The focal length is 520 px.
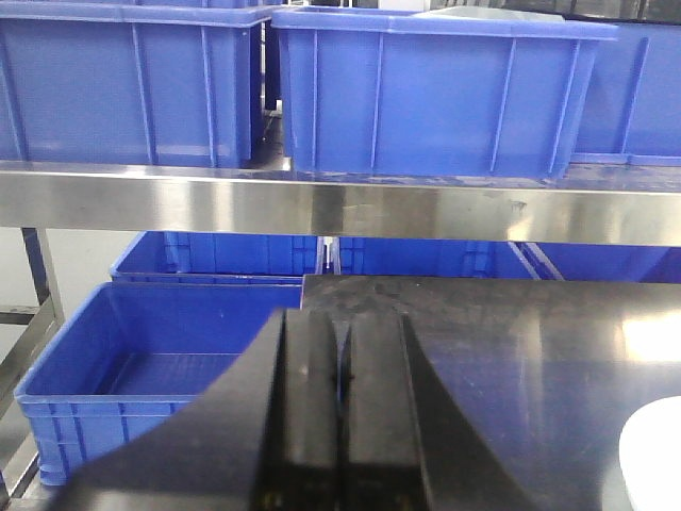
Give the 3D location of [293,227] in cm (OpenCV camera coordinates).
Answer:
(-3.4, -0.6, 54.1)

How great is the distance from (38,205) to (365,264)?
0.90m

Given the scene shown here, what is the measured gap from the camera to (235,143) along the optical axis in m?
0.56

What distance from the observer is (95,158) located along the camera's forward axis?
1.844ft

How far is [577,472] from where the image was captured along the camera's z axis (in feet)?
1.10

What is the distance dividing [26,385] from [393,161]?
0.60m

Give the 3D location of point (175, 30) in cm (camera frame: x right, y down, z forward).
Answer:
(-14.6, -19.6, 50.8)

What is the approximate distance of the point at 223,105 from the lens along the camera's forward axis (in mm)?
545

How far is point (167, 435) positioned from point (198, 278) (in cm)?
97.2

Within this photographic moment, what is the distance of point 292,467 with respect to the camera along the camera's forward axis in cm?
7.7

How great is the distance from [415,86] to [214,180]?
23.1 centimetres

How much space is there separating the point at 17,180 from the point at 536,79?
0.54m

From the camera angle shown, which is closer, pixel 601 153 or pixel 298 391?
pixel 298 391

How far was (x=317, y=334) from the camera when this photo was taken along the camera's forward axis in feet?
0.35

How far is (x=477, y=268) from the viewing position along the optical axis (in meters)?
1.33

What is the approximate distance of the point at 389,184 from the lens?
52.5 cm

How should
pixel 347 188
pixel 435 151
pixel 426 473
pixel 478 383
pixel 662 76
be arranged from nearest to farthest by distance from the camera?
pixel 426 473 → pixel 478 383 → pixel 347 188 → pixel 435 151 → pixel 662 76

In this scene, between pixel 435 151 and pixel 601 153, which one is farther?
pixel 601 153

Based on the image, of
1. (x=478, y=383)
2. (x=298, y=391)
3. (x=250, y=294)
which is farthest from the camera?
(x=250, y=294)

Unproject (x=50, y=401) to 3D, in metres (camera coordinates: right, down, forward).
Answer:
(-0.375, 0.230, 0.717)

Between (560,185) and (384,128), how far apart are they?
191 mm

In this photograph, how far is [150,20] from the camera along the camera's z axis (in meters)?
0.49

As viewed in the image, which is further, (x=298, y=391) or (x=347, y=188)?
(x=347, y=188)
